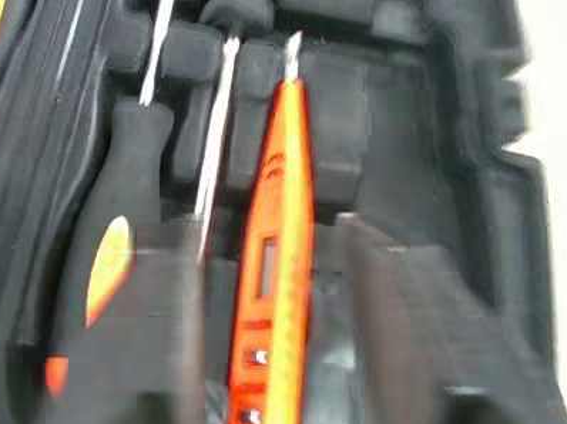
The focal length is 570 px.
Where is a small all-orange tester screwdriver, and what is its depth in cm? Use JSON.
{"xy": [274, 295], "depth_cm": 14.3}
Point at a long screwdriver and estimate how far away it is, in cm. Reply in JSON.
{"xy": [124, 197], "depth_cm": 14.7}
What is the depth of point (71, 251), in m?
0.141
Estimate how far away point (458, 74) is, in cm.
18.6
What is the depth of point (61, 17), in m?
0.163
